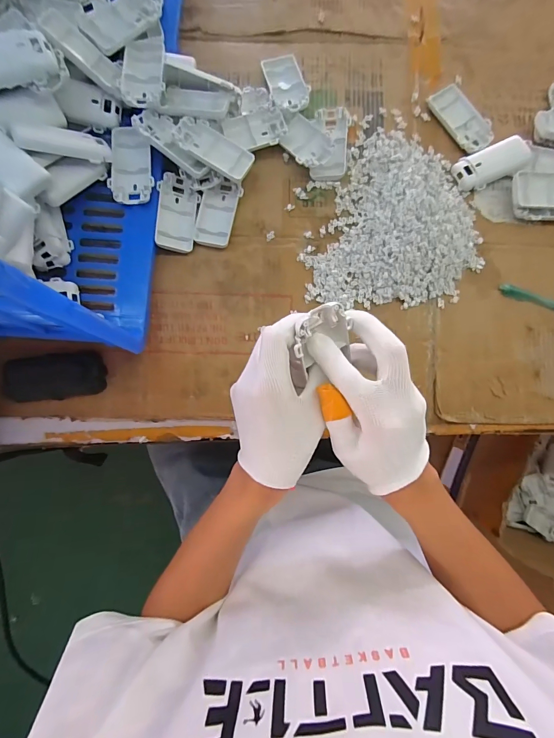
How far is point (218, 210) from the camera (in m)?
0.447
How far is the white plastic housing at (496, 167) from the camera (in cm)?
46.2
